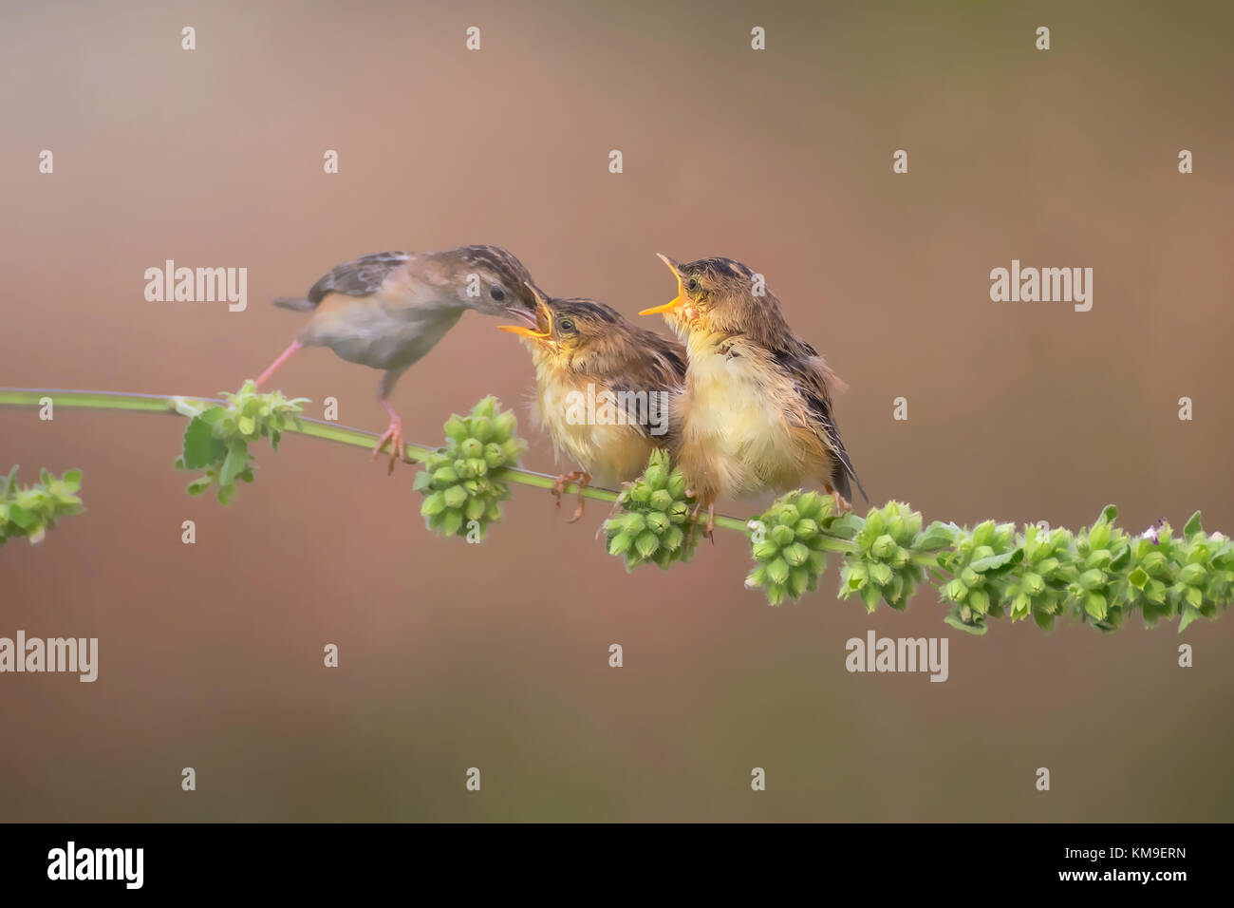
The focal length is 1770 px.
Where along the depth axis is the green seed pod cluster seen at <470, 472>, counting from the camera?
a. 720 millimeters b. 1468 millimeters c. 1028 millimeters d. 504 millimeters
d.
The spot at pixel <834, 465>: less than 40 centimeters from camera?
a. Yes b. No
b.
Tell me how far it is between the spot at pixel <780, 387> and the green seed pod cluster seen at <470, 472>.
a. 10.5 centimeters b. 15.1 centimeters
a.
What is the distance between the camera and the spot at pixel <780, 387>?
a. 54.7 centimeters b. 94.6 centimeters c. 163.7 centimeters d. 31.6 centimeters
a.
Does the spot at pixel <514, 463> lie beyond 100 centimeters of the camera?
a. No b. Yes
a.
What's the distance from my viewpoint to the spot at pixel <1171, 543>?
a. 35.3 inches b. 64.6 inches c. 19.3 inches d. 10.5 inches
c.
